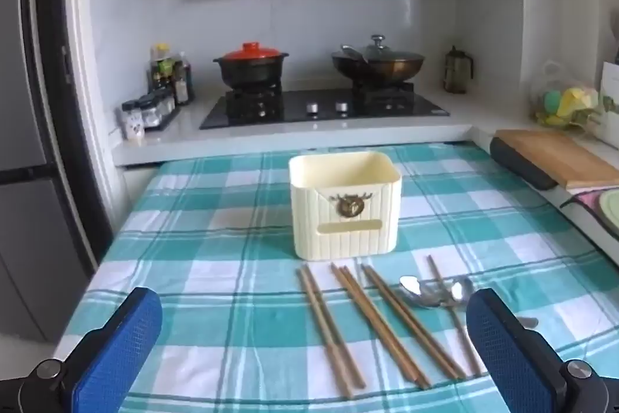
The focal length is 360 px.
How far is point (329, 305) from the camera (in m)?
0.46
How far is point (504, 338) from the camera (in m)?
0.08
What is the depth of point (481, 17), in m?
1.16
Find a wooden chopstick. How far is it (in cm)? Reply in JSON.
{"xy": [353, 369], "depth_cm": 36.5}
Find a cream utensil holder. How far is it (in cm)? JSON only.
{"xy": [343, 195], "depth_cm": 50.0}
